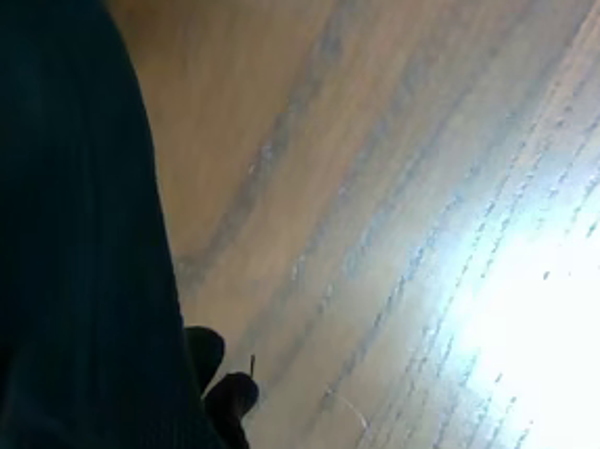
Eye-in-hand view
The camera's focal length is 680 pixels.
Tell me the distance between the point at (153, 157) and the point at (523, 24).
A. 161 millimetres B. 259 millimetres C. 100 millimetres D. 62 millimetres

C. 100 millimetres

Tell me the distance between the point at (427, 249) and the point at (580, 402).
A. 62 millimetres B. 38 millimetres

A. 62 millimetres

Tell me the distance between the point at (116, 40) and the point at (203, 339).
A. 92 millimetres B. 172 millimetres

A. 92 millimetres

